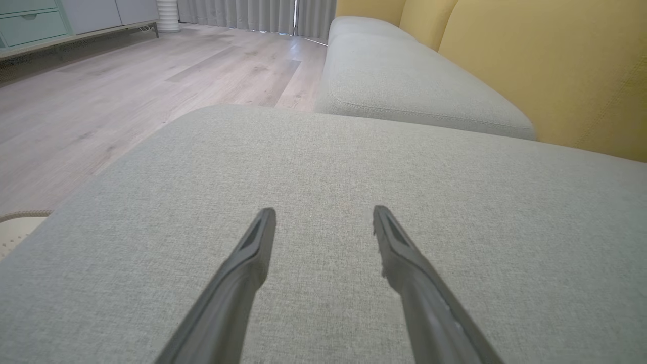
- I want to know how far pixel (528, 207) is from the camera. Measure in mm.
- 248 millimetres
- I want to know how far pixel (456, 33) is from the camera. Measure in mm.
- 1190 millimetres
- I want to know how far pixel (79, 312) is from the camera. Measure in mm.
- 150 millimetres
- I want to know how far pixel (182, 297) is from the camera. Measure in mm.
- 161 millimetres
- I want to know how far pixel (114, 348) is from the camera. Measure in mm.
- 137 millimetres
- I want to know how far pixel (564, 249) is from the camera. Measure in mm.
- 209 millimetres
